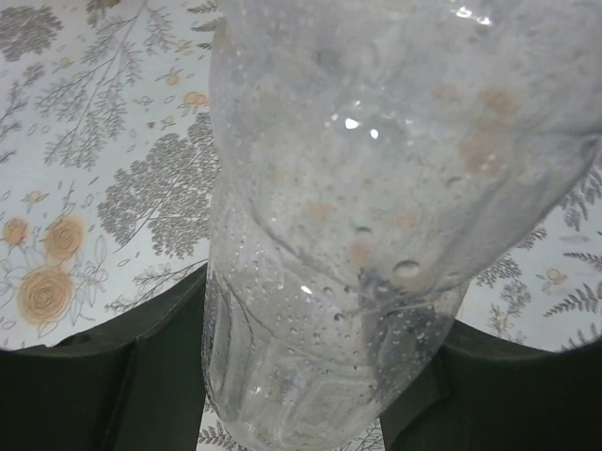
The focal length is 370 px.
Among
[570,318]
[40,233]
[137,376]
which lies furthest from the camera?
[40,233]

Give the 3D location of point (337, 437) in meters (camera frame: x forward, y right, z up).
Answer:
(0.096, 0.011, -0.055)

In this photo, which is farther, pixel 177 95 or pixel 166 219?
pixel 177 95

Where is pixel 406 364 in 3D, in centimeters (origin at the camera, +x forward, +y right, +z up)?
(8.2, 2.5, -3.0)

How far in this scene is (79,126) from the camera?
28.8 centimetres

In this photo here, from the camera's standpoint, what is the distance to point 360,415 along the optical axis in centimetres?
9.0

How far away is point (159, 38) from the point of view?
30.2cm

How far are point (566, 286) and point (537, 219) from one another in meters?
0.047

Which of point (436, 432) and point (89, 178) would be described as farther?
point (89, 178)

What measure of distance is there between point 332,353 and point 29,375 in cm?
5.3

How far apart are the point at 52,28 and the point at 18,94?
6.6cm

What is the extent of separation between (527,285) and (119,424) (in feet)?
0.823

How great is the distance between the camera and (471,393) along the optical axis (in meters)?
0.063

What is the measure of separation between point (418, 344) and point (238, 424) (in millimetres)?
54

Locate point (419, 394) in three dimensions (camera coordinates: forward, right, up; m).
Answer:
(0.083, 0.029, -0.038)

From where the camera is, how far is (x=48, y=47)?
0.308 meters

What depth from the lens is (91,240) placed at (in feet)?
0.867

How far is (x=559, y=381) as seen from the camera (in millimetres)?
44

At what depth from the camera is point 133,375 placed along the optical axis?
0.231 ft

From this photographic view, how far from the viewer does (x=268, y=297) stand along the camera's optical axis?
7.9 cm

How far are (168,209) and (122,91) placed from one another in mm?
110

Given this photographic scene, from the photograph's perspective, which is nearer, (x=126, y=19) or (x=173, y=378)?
(x=173, y=378)

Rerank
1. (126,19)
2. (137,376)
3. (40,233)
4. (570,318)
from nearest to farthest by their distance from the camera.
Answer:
(137,376), (570,318), (40,233), (126,19)
